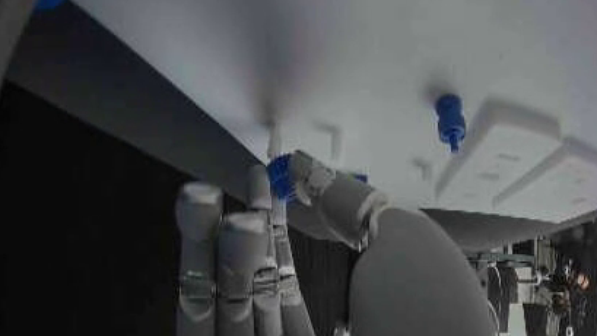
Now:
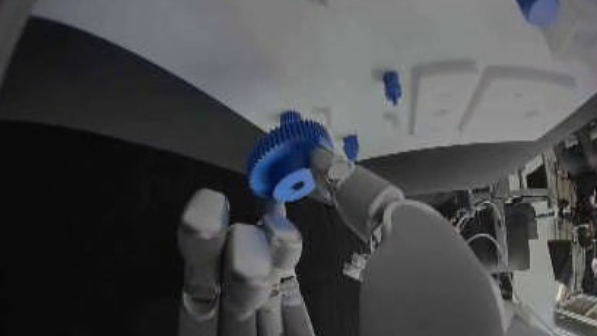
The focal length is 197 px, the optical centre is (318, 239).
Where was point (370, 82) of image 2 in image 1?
[415, 103]
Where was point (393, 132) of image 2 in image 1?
[418, 184]
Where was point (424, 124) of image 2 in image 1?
[460, 185]
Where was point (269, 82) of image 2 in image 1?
[250, 59]
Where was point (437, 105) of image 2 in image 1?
[489, 167]
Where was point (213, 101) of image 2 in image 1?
[169, 79]
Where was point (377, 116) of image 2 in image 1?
[405, 159]
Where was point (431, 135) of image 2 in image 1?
[460, 198]
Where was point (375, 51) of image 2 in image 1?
[445, 52]
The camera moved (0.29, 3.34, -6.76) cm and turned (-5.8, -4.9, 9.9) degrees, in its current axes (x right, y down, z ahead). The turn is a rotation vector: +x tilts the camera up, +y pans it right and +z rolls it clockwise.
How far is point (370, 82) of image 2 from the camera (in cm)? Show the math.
Match in image 1: (415, 103)
Lens distortion: too large to triangulate
Depth ≈ 14.4 cm
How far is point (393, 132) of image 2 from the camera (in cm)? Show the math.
Match in image 1: (418, 184)
Lens distortion: too large to triangulate
Depth ≈ 22.6 cm
